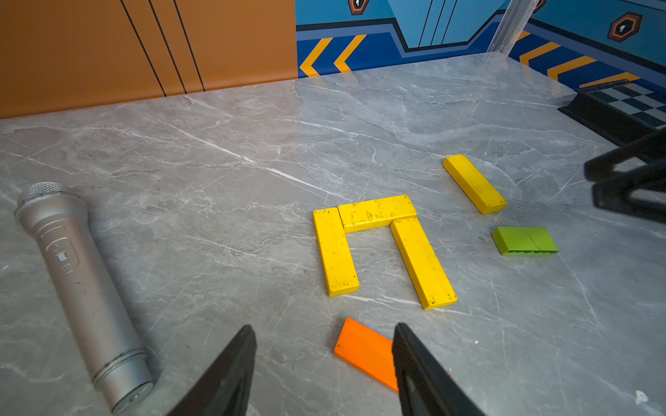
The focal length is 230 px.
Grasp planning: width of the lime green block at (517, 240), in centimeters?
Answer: approximately 3.2 centimeters
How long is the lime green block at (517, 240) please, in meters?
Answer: approximately 0.063 meters
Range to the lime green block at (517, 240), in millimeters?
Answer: approximately 263 millimeters
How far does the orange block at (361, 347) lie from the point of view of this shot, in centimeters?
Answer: approximately 19.1 centimeters
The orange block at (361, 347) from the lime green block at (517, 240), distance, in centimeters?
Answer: approximately 21.2 centimeters
